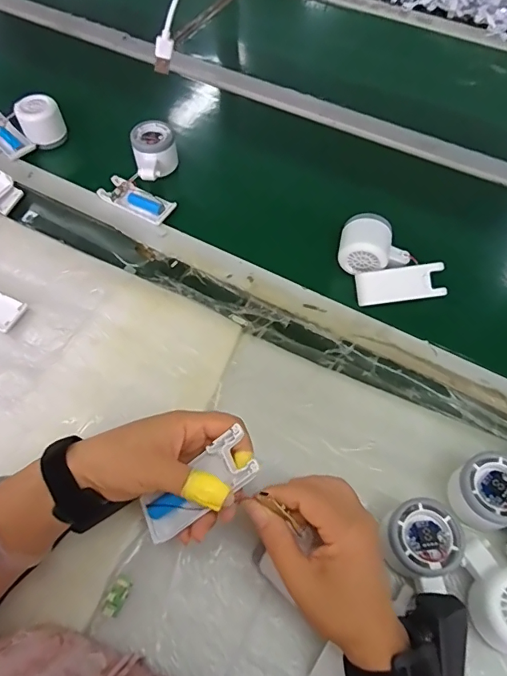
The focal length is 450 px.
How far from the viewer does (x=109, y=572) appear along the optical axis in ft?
1.273

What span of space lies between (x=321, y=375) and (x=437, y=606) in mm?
225

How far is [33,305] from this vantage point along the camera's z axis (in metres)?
0.517

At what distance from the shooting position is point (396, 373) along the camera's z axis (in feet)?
1.582

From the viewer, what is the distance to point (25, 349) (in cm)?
49.4

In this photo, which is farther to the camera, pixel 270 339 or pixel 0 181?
pixel 0 181

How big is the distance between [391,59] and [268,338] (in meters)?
0.626

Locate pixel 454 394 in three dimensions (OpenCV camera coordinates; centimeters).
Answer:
(20.9, 5.8, 47.1)

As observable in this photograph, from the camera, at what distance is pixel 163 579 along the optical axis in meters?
0.391

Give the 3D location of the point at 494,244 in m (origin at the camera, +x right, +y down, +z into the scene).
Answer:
(0.314, -0.121, 0.589)

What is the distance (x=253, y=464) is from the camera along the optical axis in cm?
31.6

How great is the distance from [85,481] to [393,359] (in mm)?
327

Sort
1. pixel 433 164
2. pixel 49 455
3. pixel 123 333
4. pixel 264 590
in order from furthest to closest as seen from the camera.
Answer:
pixel 433 164 → pixel 123 333 → pixel 264 590 → pixel 49 455

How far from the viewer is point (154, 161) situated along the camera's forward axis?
0.606 m

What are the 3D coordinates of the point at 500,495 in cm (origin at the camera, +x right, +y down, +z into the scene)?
(20.5, 13.1, 37.7)

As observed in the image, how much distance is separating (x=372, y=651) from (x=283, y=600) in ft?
0.371

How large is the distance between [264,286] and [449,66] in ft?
1.899

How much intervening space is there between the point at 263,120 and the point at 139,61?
0.269 meters

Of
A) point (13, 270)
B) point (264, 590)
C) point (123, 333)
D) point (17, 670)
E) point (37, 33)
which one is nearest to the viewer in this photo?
point (17, 670)

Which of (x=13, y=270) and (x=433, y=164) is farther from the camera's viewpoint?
(x=433, y=164)

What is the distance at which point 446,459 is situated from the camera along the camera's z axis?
43.7cm

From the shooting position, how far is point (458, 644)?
316 mm

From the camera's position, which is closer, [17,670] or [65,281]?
[17,670]
